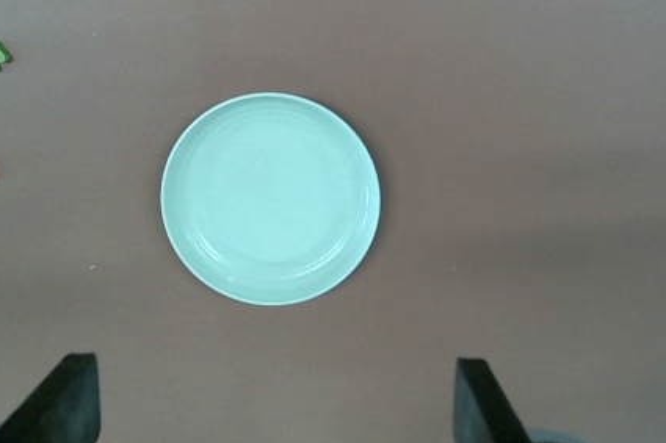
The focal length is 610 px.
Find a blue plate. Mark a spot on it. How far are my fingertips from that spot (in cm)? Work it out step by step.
Where the fingertips would meet: at (282, 371), depth ≈ 16.4 cm
Blue plate: at (271, 191), depth ≈ 56.5 cm
Forward = object depth - fingertip depth = 56.5 - 16.4 = 40.1 cm
Right of the fingertips ≈ -3.6 cm
Down from the fingertips ≈ -2.2 cm
Distance = √(forward² + right² + down²) = √(40.1² + (-3.6)² + (-2.2)²) = 40.3 cm
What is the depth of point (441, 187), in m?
0.567
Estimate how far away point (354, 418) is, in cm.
61.1
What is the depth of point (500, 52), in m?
0.544
